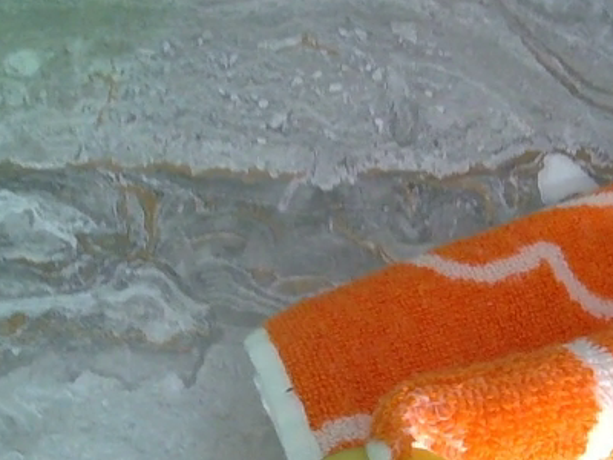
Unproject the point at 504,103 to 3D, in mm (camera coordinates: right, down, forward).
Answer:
(69, -44, 204)

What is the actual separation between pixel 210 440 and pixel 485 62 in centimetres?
15.3

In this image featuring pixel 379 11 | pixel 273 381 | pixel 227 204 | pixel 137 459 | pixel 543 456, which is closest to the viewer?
pixel 543 456

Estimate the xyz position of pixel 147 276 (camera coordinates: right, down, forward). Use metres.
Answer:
(-0.046, 0.014, 0.180)

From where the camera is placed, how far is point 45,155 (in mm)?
193

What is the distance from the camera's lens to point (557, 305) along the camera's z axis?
0.153 metres

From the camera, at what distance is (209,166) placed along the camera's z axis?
19.3 centimetres

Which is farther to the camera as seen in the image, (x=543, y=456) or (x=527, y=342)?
(x=527, y=342)

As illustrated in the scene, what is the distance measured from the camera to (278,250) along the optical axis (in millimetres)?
184

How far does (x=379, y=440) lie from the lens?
8.7 cm

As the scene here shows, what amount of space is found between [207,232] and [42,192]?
1.98 inches

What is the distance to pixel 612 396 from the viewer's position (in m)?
0.092

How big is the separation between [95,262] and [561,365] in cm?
13.5

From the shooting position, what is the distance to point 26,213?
0.611 feet

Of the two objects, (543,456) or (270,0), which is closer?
(543,456)

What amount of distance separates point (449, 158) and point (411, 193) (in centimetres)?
1.9

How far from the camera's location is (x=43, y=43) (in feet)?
0.679

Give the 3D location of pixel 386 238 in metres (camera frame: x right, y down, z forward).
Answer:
(0.025, 0.003, 0.186)

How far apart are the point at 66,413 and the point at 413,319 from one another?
3.81 inches

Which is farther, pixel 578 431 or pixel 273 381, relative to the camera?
pixel 273 381

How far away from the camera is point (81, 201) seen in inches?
7.40

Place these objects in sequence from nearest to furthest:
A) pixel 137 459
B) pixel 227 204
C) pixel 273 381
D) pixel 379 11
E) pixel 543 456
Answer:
pixel 543 456 → pixel 273 381 → pixel 137 459 → pixel 227 204 → pixel 379 11

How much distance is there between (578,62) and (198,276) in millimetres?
153
